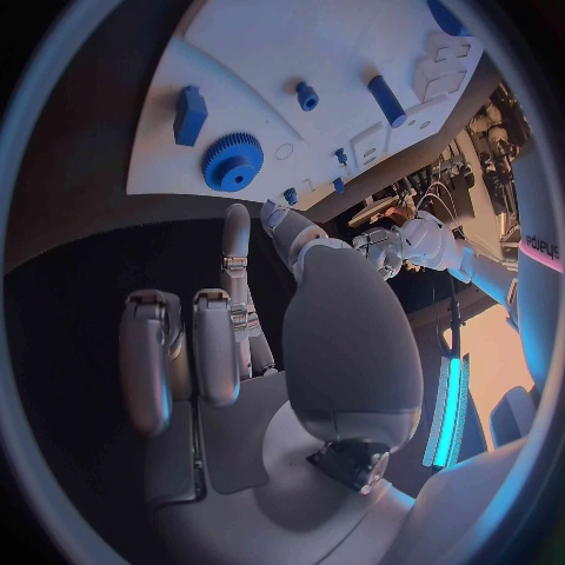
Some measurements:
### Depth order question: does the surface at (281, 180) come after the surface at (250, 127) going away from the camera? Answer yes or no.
yes

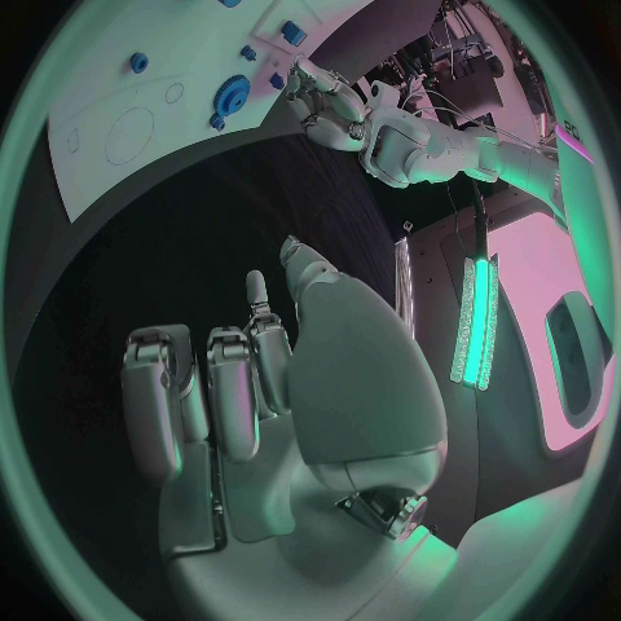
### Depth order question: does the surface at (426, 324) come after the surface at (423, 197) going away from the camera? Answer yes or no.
no

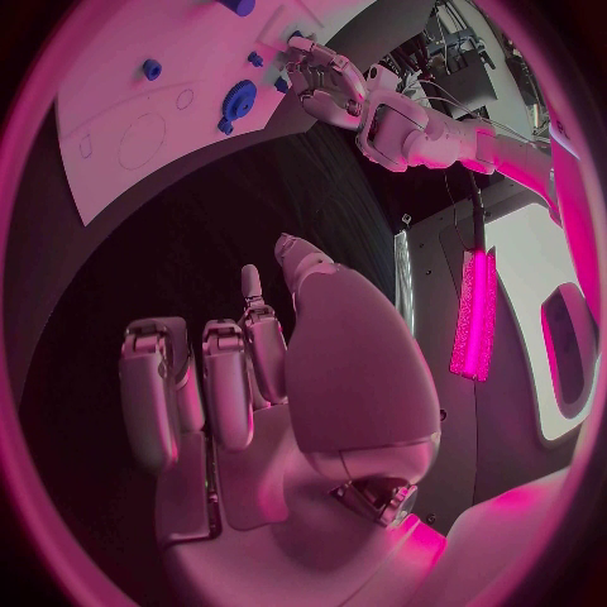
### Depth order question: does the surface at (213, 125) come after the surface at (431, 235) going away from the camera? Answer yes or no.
no

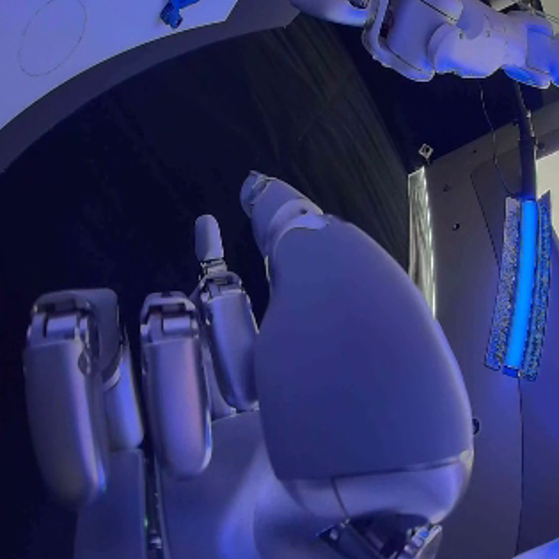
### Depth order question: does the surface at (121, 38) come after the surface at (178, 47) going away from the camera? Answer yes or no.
no

